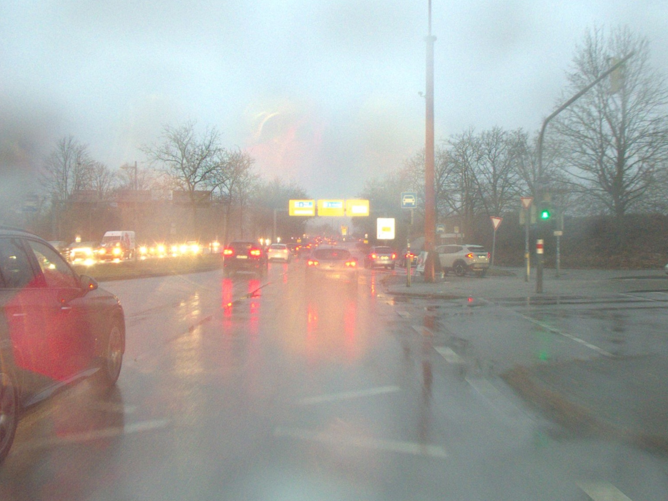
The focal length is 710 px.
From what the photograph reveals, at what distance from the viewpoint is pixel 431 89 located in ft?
100

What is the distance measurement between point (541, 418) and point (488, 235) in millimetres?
33687

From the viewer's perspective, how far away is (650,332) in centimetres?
636

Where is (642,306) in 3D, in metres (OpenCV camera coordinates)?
(2.79, 0.48, 6.41)

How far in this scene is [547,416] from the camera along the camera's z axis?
7.00 meters

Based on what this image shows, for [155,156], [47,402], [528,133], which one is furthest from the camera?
[155,156]

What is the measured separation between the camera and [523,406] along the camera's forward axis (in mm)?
7273

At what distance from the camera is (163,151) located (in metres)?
58.7

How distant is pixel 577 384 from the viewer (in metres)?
7.77

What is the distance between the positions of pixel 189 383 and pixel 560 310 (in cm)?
3223

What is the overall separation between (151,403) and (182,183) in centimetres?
5050

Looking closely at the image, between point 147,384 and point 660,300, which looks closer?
point 660,300

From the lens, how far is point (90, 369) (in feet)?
22.1

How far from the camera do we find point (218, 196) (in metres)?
70.0

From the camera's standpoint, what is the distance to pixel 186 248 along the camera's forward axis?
77.1 m

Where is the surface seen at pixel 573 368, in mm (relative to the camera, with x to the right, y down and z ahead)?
(2968, 1393, 8813)

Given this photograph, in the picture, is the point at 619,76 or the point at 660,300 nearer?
the point at 660,300

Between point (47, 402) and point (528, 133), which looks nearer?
point (47, 402)

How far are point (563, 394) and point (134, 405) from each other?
166 inches

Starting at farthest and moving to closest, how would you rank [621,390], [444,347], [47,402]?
[444,347] → [621,390] → [47,402]

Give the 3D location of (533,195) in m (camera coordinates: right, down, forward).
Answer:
(8.62, -2.29, 30.69)

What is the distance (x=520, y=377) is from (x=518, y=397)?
102cm

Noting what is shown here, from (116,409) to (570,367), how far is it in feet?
17.1
